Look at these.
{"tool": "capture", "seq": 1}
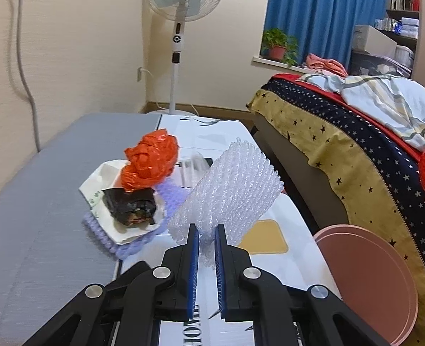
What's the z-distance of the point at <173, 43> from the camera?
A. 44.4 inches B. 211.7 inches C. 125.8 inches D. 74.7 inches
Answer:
A
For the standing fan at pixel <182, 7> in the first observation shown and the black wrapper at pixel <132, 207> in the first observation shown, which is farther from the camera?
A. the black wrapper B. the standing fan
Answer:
B
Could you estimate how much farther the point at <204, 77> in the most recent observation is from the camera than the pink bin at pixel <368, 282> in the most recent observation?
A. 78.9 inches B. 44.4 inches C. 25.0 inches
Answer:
B
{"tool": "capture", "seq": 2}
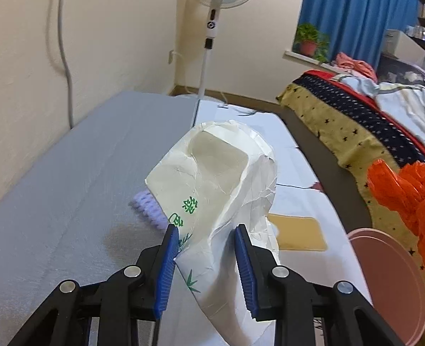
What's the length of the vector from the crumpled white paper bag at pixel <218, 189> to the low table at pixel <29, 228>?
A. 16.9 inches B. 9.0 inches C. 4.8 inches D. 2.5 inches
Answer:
B
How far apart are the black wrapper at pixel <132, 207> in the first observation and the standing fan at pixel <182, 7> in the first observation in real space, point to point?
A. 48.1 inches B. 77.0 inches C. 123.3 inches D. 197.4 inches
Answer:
A
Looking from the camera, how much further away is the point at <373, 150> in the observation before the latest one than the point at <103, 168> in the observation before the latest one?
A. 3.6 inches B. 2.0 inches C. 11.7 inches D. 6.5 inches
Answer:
A
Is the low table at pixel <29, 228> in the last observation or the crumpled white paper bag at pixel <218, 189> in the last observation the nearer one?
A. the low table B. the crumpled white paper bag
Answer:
B
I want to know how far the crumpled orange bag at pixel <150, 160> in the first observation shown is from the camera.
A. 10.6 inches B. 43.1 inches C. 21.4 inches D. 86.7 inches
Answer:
A
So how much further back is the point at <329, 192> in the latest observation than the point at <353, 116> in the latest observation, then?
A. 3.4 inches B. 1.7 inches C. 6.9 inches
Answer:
A
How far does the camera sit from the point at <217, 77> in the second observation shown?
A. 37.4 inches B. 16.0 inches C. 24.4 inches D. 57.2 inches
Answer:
D
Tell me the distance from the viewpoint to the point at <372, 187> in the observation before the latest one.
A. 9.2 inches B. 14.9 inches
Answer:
B
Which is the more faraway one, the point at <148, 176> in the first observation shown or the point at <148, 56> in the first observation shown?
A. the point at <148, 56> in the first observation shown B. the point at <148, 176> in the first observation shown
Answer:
A
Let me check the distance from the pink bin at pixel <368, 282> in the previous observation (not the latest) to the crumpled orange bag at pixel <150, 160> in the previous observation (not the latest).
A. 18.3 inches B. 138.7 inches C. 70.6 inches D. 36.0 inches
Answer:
A
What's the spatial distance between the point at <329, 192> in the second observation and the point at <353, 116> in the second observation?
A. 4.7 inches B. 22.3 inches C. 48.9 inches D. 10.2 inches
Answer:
D
